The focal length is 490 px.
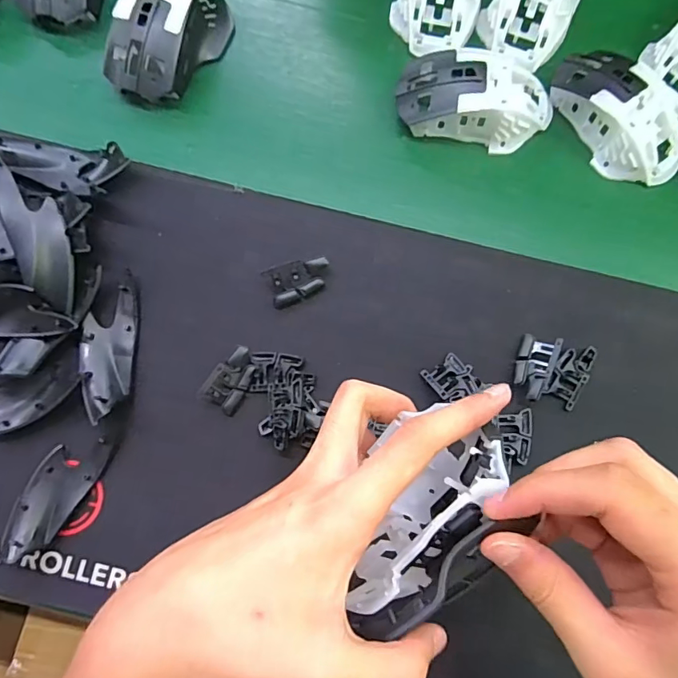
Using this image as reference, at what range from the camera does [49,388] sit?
0.332 meters

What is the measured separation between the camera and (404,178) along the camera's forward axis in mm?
374

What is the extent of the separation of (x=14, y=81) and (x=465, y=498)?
0.466 metres

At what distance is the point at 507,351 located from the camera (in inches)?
12.77

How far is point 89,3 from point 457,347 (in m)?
0.380

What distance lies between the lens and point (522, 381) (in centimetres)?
31.3

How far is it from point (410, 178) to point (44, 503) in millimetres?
337

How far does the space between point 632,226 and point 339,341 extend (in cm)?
23.6

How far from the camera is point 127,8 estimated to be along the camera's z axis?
0.386m

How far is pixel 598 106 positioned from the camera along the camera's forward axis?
0.350 m

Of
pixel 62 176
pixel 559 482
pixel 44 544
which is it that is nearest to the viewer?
pixel 559 482

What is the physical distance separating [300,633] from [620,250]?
337 millimetres

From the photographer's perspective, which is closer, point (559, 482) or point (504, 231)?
point (559, 482)

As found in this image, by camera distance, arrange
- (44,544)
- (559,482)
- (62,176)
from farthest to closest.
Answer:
(62,176)
(44,544)
(559,482)

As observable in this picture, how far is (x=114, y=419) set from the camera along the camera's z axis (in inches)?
13.02

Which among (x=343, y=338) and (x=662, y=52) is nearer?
(x=343, y=338)

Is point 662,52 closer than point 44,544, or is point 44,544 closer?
point 44,544

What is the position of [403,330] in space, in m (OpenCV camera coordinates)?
(0.045, -0.004, 0.333)

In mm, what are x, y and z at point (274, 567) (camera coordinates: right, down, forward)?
(-23, 86, 176)

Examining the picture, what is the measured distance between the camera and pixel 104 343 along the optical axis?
0.343m

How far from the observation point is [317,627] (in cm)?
16.9

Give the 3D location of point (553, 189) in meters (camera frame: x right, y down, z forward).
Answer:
(0.163, -0.111, 0.367)

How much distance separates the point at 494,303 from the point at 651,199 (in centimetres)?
15.2
